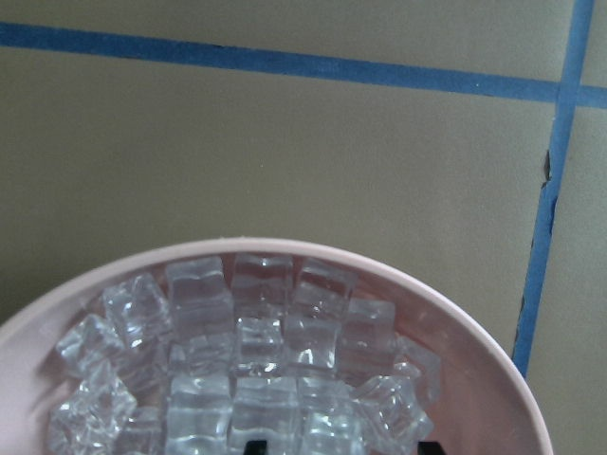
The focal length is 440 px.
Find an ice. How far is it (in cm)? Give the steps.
Location: (262, 280)
Opposite edges: (231, 284), (292, 286)
Apparent size = √((292 - 231)² + (286 - 284)²) = 61 px
Real size ≈ 2.4 cm
Depth = focal length · real size / apparent size = 440 · 2.4 / 61 = 17.3 cm
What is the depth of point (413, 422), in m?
0.174
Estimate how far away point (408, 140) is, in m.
0.215
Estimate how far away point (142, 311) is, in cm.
16.4
